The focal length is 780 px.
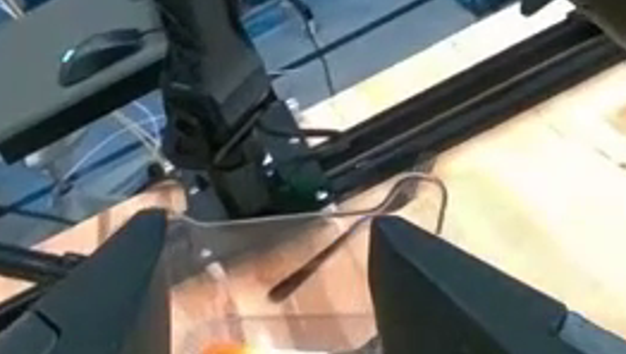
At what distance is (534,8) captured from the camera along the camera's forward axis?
15.59 inches

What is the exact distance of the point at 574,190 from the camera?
0.57 meters

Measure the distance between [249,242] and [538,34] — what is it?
12.74 inches

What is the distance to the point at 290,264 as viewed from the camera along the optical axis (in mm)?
619

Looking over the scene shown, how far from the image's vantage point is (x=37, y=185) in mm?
2682

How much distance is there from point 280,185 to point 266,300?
9.9 centimetres

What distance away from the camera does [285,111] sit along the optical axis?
0.73 metres

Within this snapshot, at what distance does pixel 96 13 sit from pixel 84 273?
1.23 meters

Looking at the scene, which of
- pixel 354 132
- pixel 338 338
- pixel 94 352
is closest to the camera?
pixel 94 352

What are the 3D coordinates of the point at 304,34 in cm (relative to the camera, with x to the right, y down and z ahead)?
(-4.1, -58.6, 316.2)

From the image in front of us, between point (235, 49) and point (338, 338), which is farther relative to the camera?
point (235, 49)

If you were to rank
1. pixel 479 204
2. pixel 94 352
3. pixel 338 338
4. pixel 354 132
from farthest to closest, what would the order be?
pixel 354 132 > pixel 479 204 > pixel 338 338 > pixel 94 352

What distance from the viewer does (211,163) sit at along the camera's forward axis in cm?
62.2

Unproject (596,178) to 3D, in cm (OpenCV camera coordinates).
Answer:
(19.4, -0.1, 56.8)

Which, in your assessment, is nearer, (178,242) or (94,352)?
(94,352)

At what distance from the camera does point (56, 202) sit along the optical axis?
2.71 m

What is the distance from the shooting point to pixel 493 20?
0.80m

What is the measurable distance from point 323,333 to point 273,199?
0.465ft

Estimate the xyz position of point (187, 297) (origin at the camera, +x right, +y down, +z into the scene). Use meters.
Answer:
(-0.104, 0.097, 0.634)

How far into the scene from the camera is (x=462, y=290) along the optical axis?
84 millimetres

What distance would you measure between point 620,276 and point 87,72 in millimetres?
728
